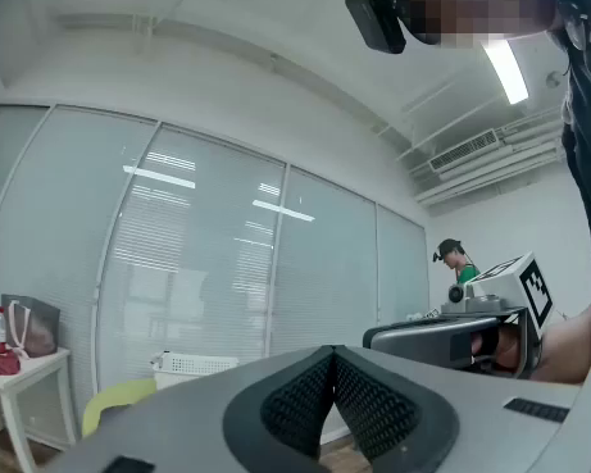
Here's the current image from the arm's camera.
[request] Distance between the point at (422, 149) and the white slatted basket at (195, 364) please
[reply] 3.13 m
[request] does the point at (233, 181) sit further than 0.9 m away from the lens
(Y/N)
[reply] Y
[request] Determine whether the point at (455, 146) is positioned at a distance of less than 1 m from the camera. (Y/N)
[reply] N
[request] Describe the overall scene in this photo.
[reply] A wide-angle view shows a white-walled indoor room with a row of glass panels backed by closed blinds, and pipes and a vent near the ceiling. Dark gripper fingers fill the bottom foreground, with a white table holding a bag at the left and a white basket near the panels. On the right, someone close to the camera is partly visible beside a device with a black-and-white marker, and a person in a green top and dark cap is farther back.
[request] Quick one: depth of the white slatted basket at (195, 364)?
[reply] 0.81 m
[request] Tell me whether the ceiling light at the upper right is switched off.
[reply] No, it's lit.
